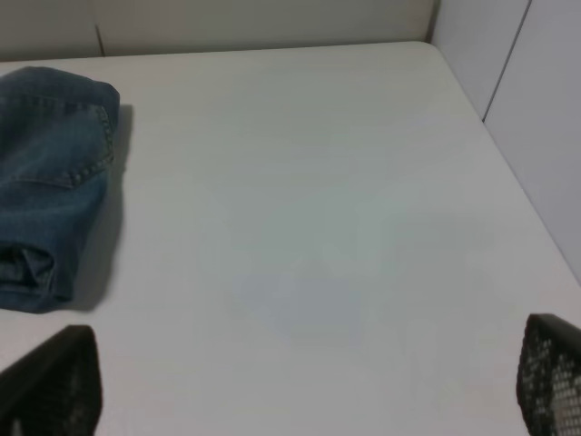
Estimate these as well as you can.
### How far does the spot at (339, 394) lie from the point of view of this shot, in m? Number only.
0.387

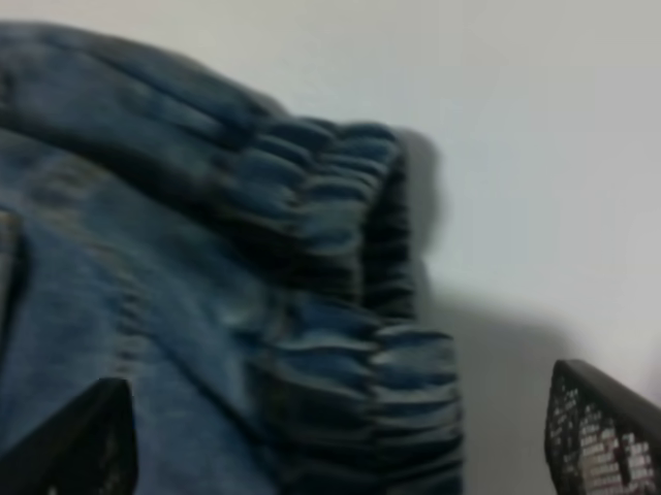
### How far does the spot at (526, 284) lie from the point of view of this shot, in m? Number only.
0.169

